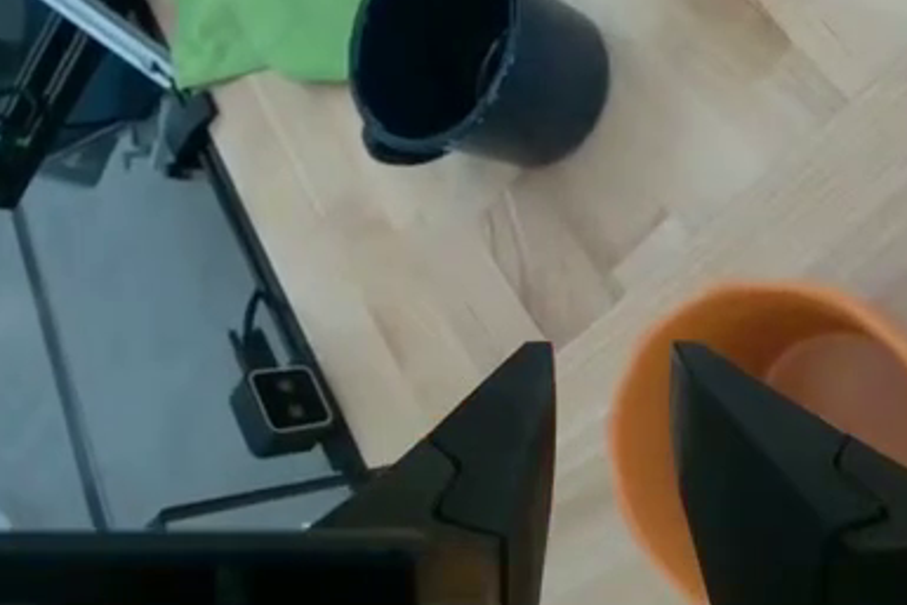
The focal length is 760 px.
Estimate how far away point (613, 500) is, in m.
0.310
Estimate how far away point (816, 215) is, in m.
0.278
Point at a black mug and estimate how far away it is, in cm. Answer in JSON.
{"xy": [439, 22], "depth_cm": 37.3}
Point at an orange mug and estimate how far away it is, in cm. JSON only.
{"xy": [882, 396], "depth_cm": 25.3}
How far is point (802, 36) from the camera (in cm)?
33.2
